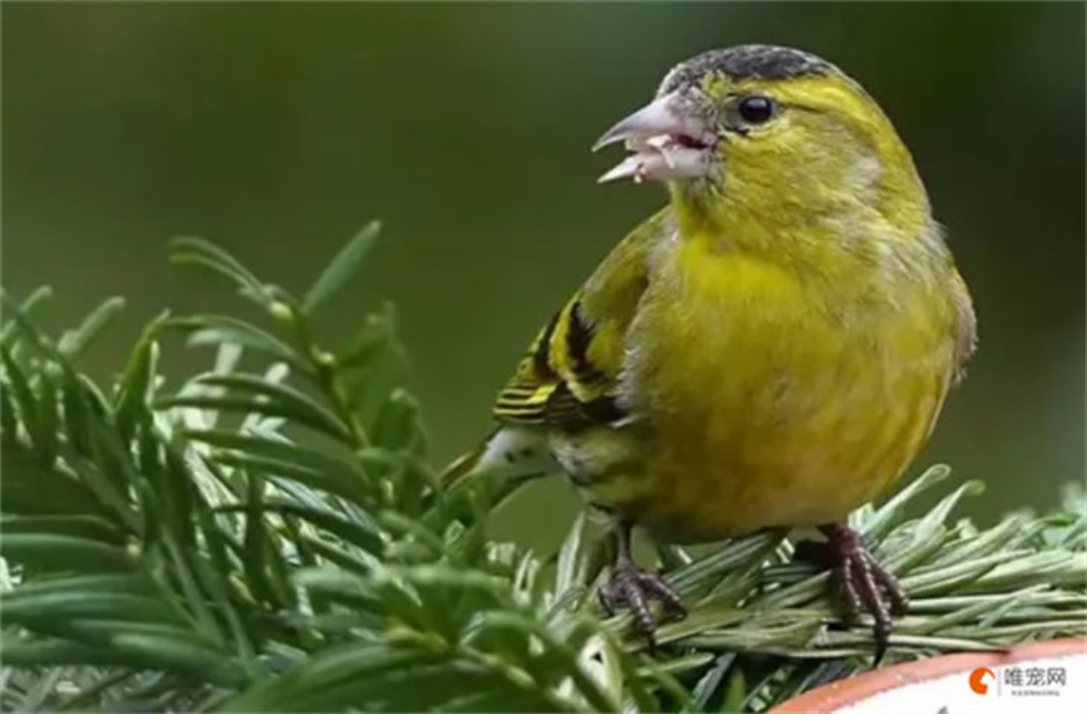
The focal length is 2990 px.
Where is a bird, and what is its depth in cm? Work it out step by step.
Location: (749, 330)
Endpoints: (651, 634), (830, 63)
Size in the image = √((830 - 651)² + (634 - 63)²) = 598 px
True size ≈ 6.8 cm
Depth = focal length · true size / size in the image = 2990 · 6.8 / 598 = 34.0 cm
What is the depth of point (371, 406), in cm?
23.2
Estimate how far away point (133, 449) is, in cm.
25.0
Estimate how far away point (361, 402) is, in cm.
23.2
